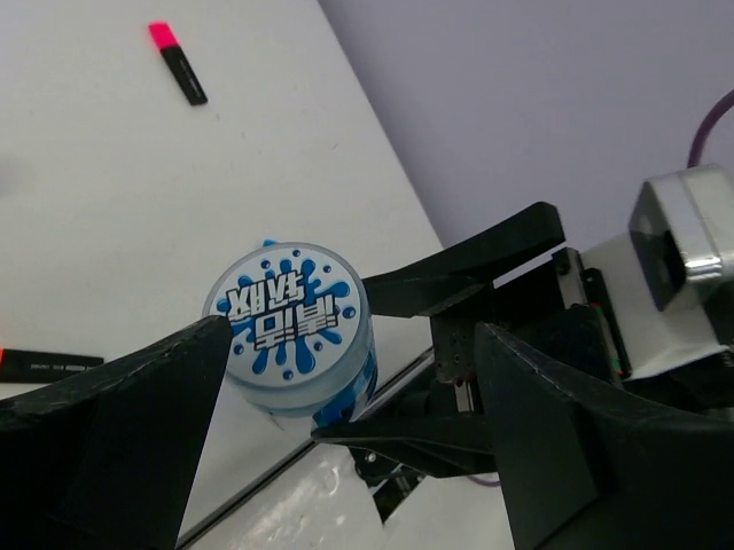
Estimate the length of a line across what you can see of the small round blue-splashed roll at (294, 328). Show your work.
Real size ≈ 7.9 cm
Endpoints: (263, 249), (331, 422)
Apparent size = √((331 − 263)² + (422 − 249)²) = 186 px
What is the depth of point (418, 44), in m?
0.712
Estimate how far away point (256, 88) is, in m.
0.619
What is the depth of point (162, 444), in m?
0.105
